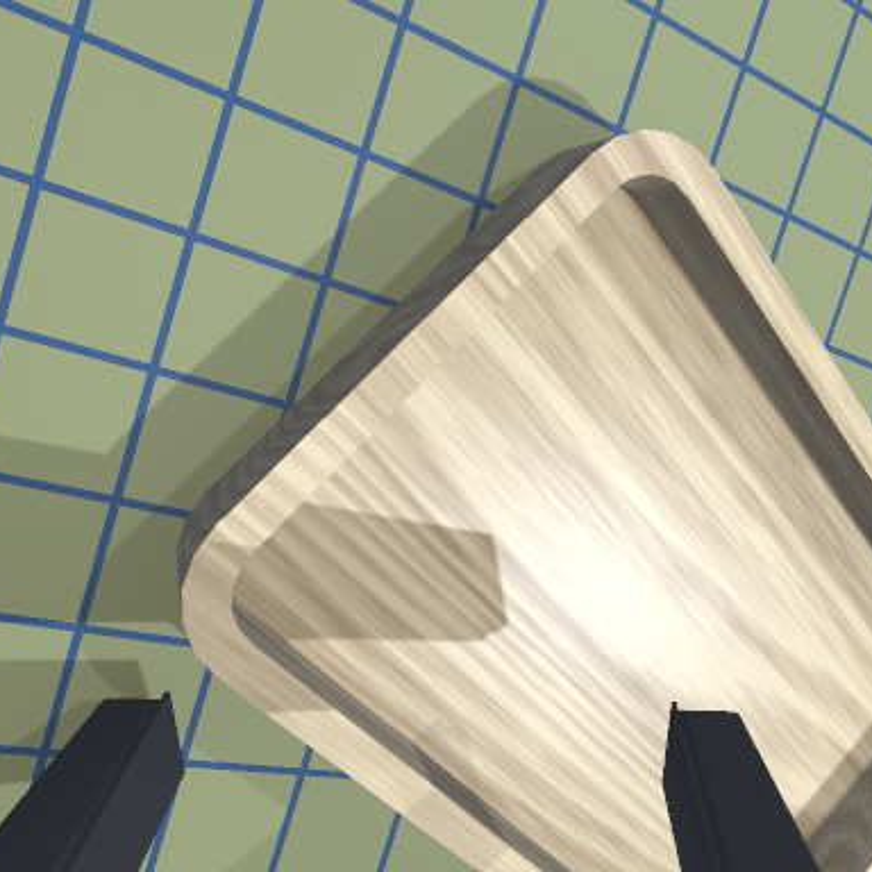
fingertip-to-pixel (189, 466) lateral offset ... left by 3 cm
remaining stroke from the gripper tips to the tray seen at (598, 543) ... 3 cm
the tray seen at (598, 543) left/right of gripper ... right
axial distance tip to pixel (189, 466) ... 1 cm
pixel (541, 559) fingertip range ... 3 cm
